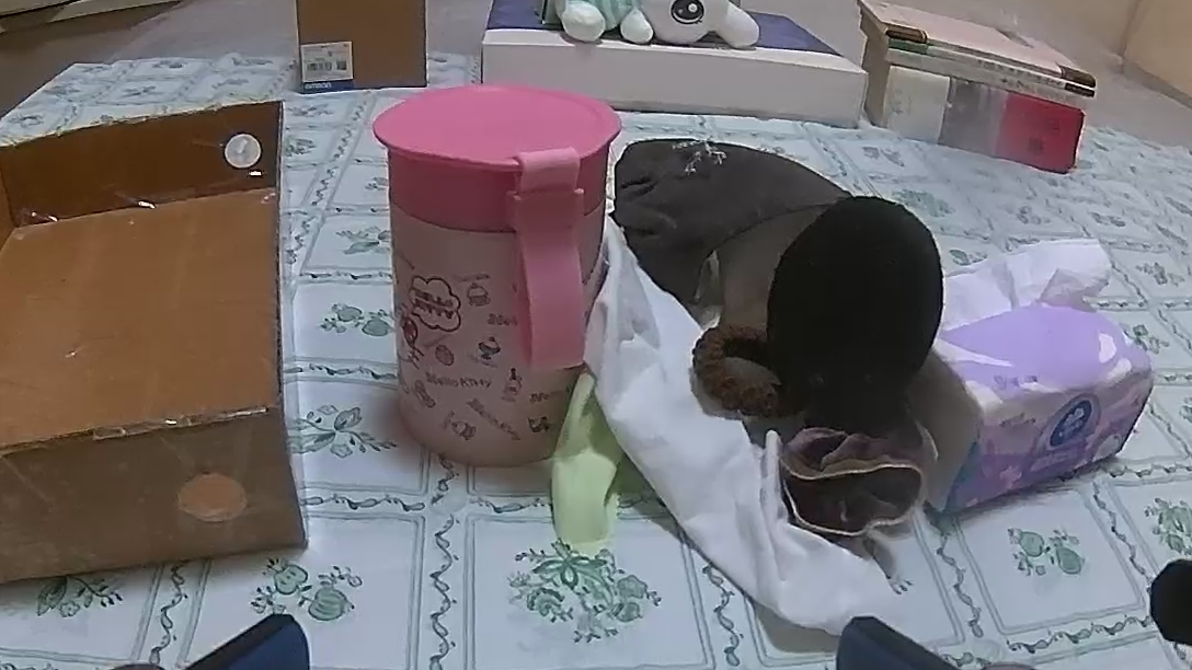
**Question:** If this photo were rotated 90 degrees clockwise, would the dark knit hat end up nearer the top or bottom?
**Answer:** Bottom

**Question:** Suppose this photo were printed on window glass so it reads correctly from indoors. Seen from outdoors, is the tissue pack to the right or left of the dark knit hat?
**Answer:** Left

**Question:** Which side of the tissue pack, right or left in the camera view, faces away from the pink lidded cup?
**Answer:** Right

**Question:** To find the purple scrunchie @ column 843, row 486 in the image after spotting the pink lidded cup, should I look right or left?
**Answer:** Right

